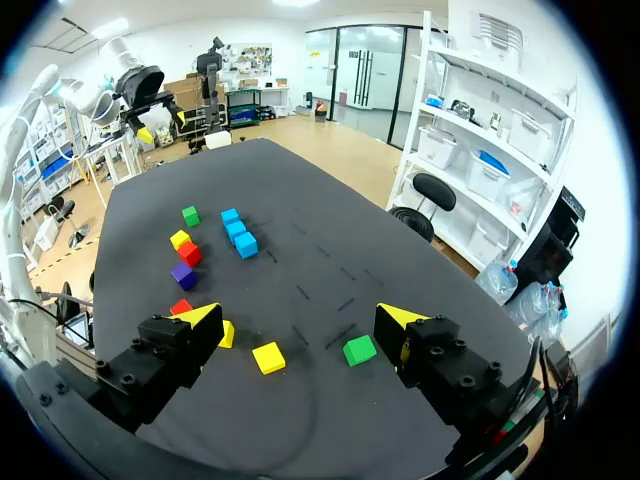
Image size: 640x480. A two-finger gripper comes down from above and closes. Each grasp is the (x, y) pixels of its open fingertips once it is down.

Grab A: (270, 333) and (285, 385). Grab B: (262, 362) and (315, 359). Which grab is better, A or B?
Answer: A

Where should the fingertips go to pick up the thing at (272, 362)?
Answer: [[251, 368], [288, 353]]

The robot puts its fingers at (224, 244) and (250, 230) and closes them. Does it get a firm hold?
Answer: Yes

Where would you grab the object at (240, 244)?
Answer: [[227, 248], [255, 237]]

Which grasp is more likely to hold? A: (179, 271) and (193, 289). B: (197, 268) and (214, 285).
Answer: A

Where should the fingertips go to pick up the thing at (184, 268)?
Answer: [[167, 291], [204, 267]]

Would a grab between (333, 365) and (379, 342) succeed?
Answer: Yes

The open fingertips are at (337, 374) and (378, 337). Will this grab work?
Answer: Yes

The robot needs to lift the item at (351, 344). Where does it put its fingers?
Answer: [[352, 379], [360, 328]]

